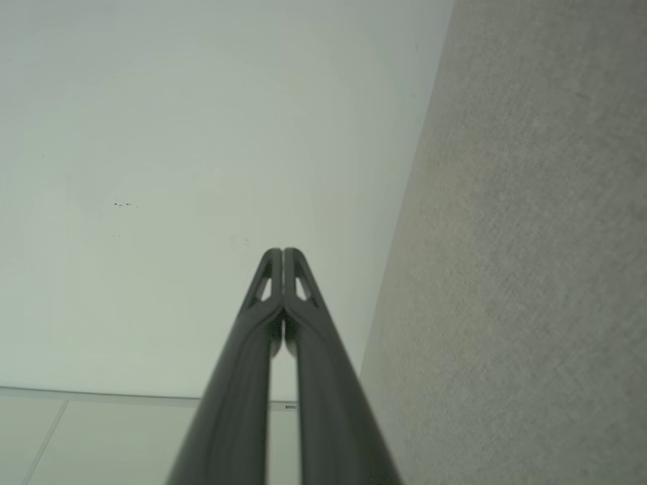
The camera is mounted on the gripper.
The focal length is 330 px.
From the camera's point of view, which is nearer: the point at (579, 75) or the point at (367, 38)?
The point at (579, 75).

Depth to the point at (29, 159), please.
About 0.527 meters.

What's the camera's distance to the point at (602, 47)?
About 0.143 meters.

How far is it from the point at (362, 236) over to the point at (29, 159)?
About 0.652 meters.

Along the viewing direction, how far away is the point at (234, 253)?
About 0.693 meters.

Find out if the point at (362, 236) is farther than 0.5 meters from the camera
Yep.

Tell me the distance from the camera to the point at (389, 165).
About 0.614 meters.

